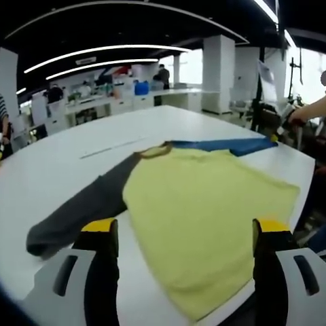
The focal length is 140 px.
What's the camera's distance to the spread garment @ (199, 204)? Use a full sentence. The camera is separated from the spread garment @ (199, 204) by 0.27 meters.
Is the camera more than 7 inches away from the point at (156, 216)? yes
